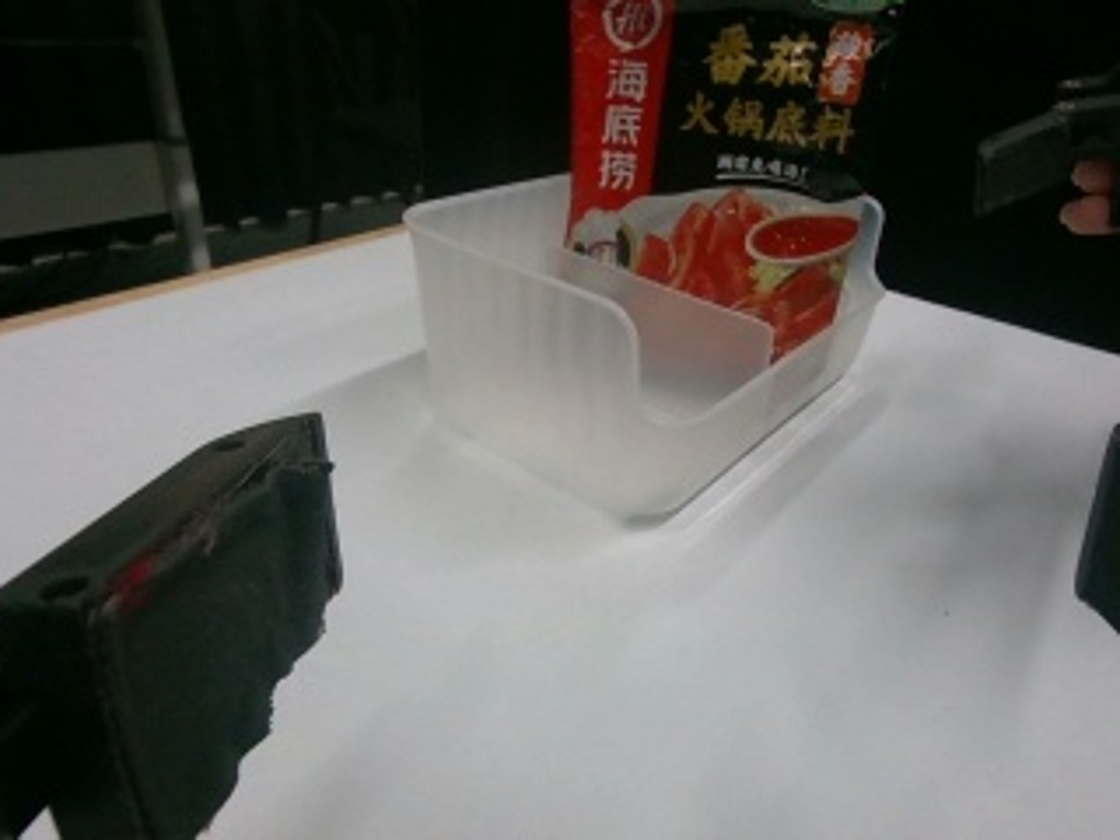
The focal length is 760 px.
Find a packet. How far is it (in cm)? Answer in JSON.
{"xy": [726, 89], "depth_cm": 33.8}
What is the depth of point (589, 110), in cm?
35.4
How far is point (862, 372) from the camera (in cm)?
44.4
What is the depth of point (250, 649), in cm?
7.7
